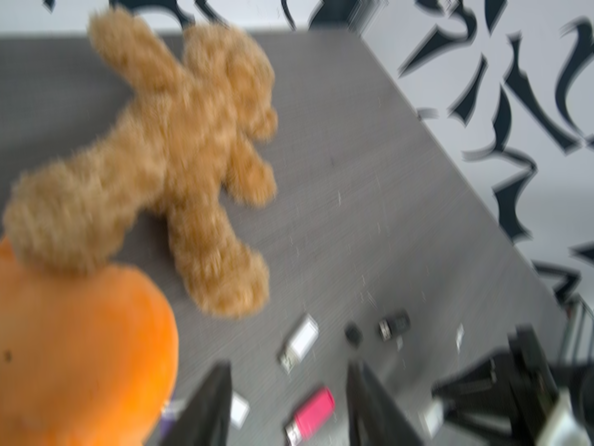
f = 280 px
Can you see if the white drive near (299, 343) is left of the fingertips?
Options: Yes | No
No

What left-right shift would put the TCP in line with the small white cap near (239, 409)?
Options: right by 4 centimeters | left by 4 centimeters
left by 4 centimeters

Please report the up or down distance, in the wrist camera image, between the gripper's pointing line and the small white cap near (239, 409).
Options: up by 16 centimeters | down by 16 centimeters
down by 16 centimeters

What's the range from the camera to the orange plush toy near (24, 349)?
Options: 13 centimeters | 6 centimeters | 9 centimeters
13 centimeters

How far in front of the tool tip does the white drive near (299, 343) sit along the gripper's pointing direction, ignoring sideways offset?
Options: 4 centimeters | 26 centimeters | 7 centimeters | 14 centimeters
14 centimeters

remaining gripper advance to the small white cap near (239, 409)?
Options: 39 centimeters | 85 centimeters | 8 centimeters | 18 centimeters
8 centimeters

